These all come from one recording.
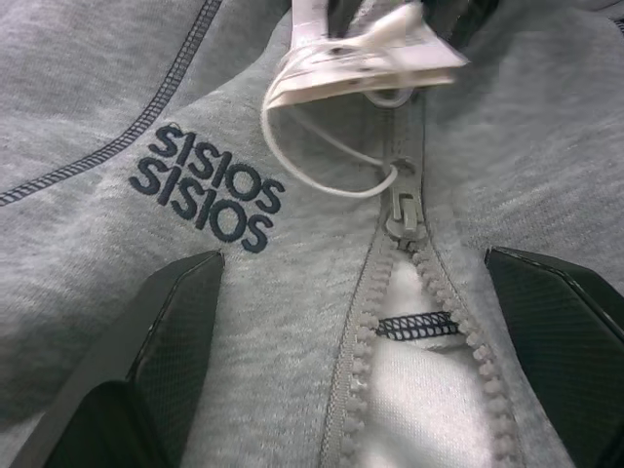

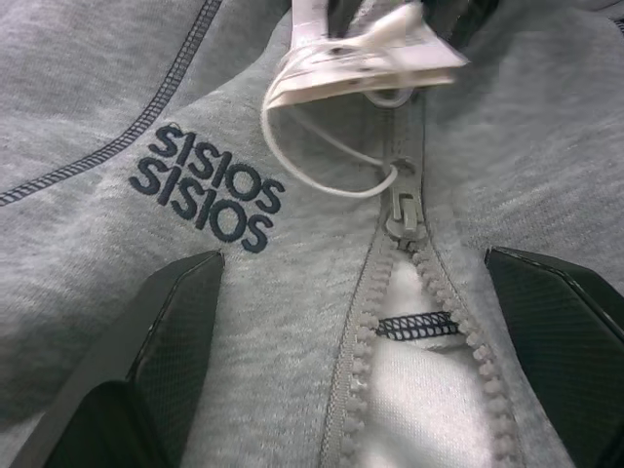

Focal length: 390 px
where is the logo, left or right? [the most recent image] Left
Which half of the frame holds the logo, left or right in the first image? Left
